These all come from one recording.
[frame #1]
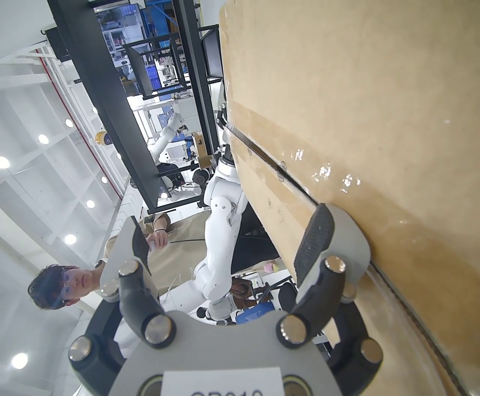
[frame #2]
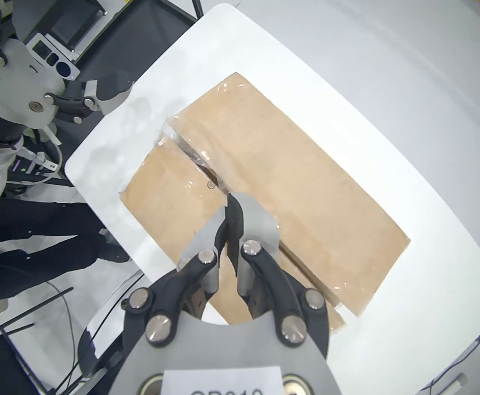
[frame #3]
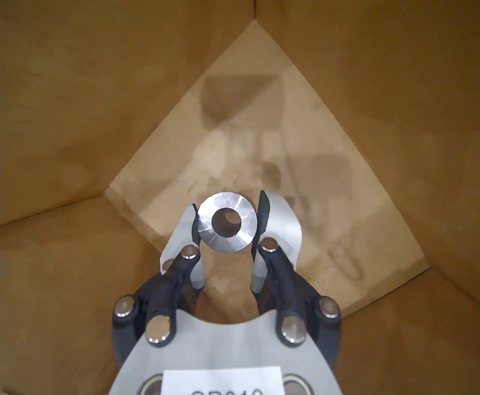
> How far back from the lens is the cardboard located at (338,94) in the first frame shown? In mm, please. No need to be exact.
75mm
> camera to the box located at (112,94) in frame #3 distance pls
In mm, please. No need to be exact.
99mm
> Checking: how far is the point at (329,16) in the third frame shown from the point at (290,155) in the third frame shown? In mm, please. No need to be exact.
102mm
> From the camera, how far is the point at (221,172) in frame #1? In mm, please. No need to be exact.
409mm
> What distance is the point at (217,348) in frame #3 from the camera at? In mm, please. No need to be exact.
54mm
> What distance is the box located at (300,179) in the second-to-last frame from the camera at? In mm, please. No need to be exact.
226mm
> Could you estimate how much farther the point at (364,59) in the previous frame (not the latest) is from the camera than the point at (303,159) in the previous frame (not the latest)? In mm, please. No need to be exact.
758mm
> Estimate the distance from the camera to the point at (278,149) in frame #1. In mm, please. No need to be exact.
141mm
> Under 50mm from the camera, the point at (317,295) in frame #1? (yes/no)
no
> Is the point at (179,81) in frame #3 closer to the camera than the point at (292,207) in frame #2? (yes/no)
yes
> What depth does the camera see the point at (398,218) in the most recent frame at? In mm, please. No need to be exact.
167mm
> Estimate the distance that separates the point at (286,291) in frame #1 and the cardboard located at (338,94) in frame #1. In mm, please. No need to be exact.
1354mm
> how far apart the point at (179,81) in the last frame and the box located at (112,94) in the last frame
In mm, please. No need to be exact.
54mm
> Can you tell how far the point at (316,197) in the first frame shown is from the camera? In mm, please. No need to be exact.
111mm
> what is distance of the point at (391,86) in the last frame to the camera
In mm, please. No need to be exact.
77mm
